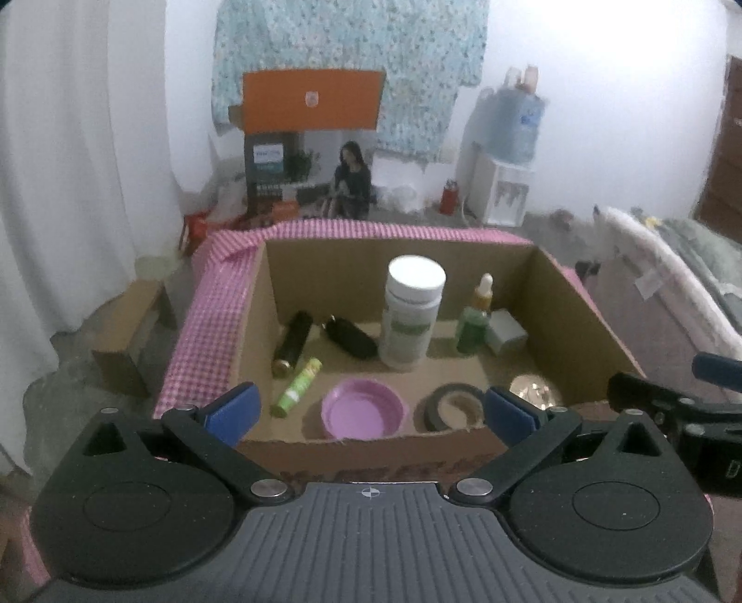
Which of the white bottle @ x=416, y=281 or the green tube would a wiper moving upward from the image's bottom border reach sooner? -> the green tube
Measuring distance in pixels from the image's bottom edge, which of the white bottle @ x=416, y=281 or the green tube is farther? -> the white bottle
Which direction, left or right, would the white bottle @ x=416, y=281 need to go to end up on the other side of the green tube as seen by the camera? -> left
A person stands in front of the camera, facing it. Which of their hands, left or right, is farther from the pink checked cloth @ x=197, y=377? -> left
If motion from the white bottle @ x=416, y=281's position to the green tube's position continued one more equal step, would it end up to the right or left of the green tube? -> left
